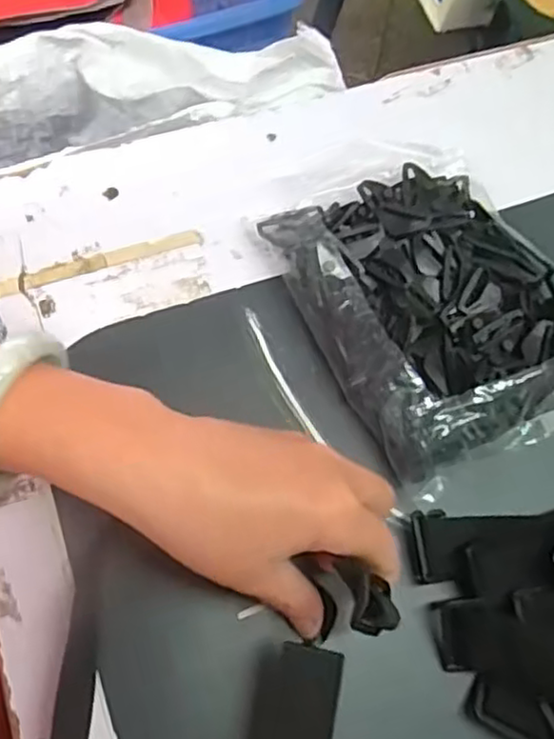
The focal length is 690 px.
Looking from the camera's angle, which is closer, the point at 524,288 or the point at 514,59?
the point at 524,288

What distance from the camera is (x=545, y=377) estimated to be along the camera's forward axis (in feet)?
1.17

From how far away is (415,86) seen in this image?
17.45 inches

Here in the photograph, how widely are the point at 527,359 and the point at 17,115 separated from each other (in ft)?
1.59

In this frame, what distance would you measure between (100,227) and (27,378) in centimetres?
15.6

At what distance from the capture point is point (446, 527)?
1.132ft

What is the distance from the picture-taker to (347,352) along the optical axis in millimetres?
357

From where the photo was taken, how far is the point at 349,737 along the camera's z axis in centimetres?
32.9

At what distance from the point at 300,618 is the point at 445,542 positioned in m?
0.08

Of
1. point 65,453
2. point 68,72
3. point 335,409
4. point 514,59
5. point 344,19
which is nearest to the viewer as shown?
point 65,453

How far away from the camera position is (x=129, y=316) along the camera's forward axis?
37.1 centimetres

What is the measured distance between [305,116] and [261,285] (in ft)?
0.39

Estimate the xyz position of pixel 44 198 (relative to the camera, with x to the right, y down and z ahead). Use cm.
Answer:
(-13.7, -10.1, 38.6)

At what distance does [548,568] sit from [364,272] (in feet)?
0.55

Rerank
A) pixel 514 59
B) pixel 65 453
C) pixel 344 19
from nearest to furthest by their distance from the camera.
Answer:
pixel 65 453, pixel 514 59, pixel 344 19

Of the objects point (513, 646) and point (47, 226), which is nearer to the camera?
point (513, 646)

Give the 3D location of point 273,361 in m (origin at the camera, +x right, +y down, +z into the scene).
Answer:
(-0.003, -0.005, 0.369)

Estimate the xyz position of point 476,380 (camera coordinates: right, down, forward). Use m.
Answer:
(0.096, 0.005, 0.351)

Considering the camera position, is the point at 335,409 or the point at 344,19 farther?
the point at 344,19

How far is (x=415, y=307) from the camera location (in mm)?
369

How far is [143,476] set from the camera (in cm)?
25.9

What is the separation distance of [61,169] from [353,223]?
0.575 feet

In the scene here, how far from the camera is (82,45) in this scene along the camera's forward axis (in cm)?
57.8
